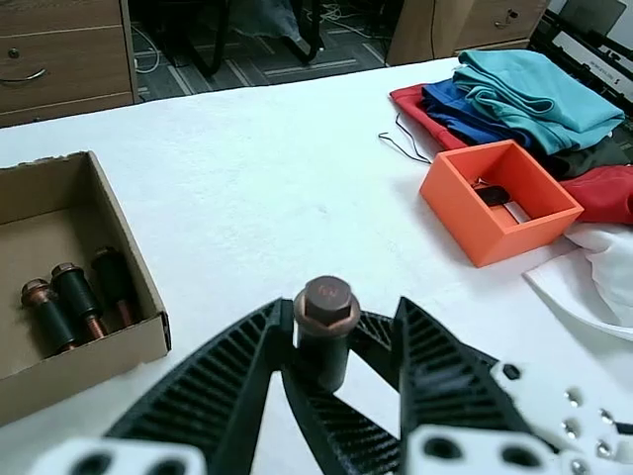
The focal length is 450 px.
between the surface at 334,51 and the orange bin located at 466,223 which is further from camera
The surface at 334,51.
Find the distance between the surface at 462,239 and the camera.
Roughly 42.4cm.
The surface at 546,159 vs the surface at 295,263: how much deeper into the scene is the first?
Roughly 10.2cm.
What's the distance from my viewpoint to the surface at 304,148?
Roughly 47.9cm.
